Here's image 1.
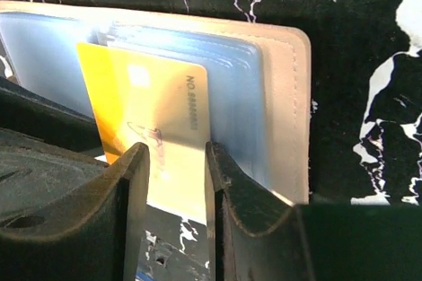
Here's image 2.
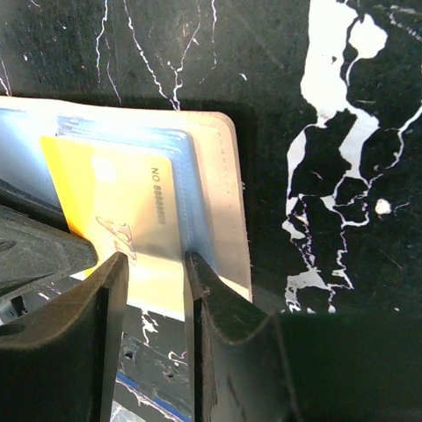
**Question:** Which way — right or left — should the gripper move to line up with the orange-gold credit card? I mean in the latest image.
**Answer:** left

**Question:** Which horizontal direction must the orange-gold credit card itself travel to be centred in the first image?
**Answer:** right

